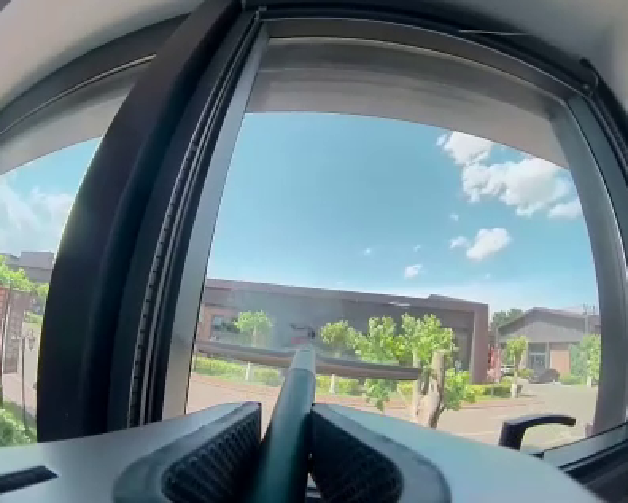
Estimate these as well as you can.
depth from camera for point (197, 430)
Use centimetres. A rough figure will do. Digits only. 6
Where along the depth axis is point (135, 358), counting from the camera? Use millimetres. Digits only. 171
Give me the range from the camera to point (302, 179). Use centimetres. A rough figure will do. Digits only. 41
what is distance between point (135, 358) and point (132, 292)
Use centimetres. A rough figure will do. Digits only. 6
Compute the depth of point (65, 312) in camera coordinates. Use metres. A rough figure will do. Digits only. 0.15
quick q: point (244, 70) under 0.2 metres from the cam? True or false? False.
